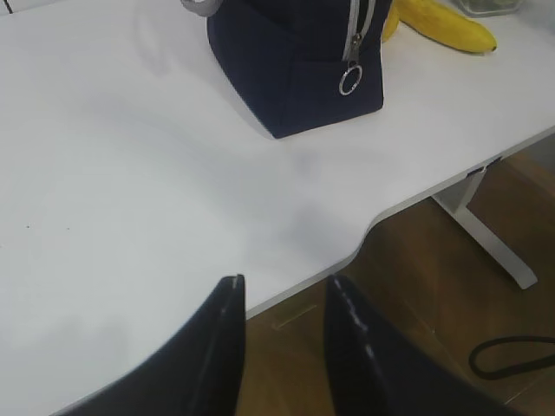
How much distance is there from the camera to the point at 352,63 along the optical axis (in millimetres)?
398

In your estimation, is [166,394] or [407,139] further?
[407,139]

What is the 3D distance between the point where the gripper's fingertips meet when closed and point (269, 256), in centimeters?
24.9

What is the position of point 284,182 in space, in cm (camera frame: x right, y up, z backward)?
(0.7, 1.1, -42.2)

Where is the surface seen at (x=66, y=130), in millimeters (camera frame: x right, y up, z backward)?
(-230, 69, -468)

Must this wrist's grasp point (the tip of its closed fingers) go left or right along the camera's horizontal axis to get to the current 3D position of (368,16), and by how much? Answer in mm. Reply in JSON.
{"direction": "right", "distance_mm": 74}

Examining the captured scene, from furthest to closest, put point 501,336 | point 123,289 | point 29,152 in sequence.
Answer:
point 501,336 > point 29,152 > point 123,289

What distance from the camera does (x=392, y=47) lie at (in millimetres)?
572

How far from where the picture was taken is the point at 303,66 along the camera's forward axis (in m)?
0.39

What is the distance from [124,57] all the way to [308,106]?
0.898ft

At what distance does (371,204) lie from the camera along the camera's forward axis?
1.330 feet

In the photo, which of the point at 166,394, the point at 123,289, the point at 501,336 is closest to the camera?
the point at 166,394

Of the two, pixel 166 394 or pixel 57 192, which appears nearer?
pixel 166 394

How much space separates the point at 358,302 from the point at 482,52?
1.858 ft

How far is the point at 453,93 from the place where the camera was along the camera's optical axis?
51.2 cm

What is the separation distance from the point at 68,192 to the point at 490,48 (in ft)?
1.71

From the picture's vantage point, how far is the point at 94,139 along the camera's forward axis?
0.46 m

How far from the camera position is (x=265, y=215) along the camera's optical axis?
1.298ft

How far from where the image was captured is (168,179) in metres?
0.42

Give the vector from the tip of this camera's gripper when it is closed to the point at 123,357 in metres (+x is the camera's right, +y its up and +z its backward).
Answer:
(-0.115, -0.088, -0.193)

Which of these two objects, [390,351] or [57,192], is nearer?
[390,351]

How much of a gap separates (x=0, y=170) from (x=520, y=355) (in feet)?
3.92

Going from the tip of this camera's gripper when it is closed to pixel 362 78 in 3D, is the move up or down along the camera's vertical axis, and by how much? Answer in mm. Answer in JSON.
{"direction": "up", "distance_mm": 146}

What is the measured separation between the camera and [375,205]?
1.326ft

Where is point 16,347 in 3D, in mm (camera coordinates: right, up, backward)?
(-193, -114, -318)

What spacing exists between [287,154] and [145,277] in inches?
7.37

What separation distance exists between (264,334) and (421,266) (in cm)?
50.2
